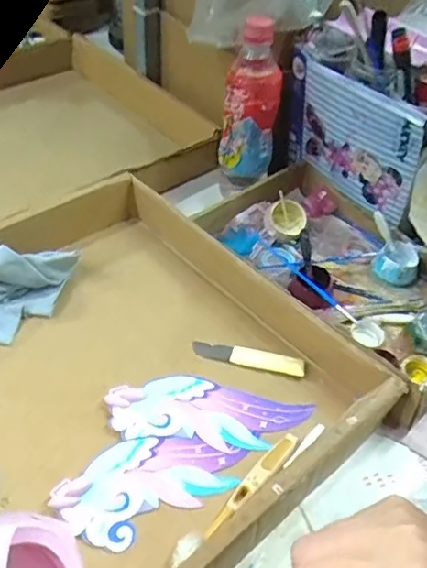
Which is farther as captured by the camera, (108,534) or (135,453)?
(135,453)

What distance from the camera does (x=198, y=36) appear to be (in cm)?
61.2

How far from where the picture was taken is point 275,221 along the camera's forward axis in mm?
632

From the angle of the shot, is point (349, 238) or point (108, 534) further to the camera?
point (349, 238)

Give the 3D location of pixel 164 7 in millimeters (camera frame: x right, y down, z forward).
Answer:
(-63, -355, 713)

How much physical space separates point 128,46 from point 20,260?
0.434 meters

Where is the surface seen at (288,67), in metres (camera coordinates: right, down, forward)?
(0.084, -0.243, 0.623)

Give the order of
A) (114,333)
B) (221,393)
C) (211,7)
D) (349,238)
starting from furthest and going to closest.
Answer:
(349,238) → (211,7) → (114,333) → (221,393)

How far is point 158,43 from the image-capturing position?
74.7 centimetres

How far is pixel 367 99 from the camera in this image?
0.540 metres

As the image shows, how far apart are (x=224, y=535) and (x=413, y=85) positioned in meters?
0.449

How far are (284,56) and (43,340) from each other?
40.2 centimetres

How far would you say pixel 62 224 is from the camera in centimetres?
64.2

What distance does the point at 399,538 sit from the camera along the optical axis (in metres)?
0.225

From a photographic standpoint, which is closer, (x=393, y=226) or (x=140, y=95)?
(x=393, y=226)

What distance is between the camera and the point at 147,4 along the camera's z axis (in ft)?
2.332

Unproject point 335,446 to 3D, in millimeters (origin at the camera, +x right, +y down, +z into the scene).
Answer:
(89, 118, 400)

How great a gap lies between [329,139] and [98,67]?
0.376 meters

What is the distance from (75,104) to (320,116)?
0.373 metres

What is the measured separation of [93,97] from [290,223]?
1.204 feet

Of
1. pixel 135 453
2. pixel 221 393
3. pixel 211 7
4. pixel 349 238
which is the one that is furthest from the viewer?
pixel 349 238

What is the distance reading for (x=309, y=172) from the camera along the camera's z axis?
68.1 centimetres

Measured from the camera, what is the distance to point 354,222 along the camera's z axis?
2.161 feet
